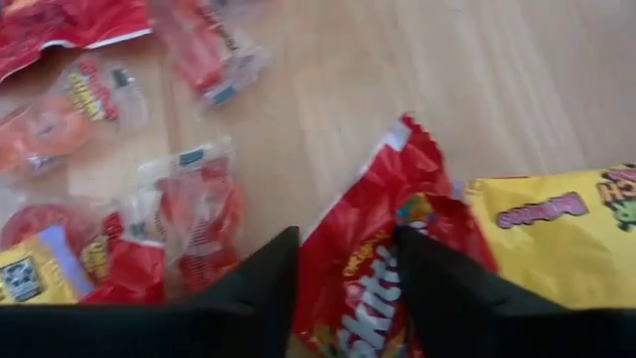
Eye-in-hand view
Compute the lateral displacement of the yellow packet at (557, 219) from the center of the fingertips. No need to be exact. right: 0.05 m
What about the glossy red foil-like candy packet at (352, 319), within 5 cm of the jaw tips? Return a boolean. true
